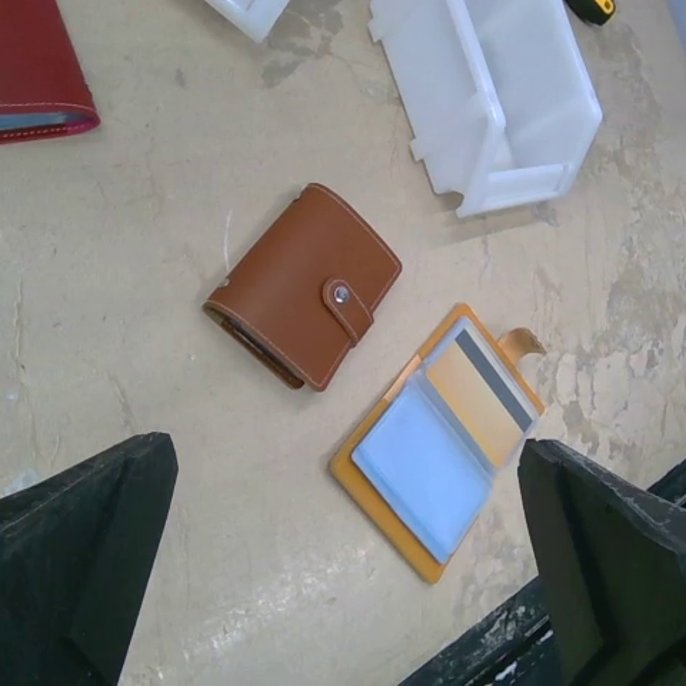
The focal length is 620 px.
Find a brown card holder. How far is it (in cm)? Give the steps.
Position in the image: (295, 300)
Edge pixels: (257, 242), (363, 334)
Span in the image = √((363 - 257)² + (334 - 242)²) = 140 px
Actual span ≈ 7.9 cm
Distance = focal length · actual span / span in the image = 620 · 7.9 / 140 = 35.0 cm
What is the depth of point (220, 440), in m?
0.32
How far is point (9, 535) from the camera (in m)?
0.08
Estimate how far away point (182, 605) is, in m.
0.29
